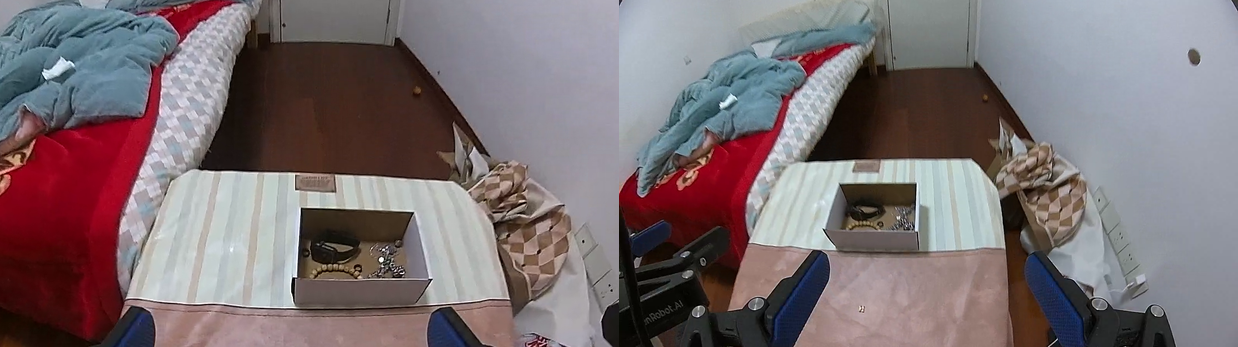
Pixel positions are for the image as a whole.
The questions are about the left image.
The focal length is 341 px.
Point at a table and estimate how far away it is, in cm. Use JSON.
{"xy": [230, 223], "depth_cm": 56.4}
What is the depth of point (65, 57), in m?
0.792
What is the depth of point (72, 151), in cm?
61.9
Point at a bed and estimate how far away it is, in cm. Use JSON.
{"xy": [25, 167], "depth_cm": 59.5}
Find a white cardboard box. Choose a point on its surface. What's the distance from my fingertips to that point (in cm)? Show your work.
Where the fingertips would meet: pixel (288, 300), depth ≈ 13.1 cm
White cardboard box: pixel (360, 290), depth ≈ 42.9 cm
Forward = object depth - fingertip depth = 42.9 - 13.1 = 29.8 cm
Right of the fingertips ≈ 9.3 cm
Down from the fingertips ≈ 6.8 cm
Straight-line distance = sqrt(forward^2 + right^2 + down^2) = sqrt(29.8^2 + 9.3^2 + 6.8^2) = 31.9 cm
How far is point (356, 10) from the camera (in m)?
2.113
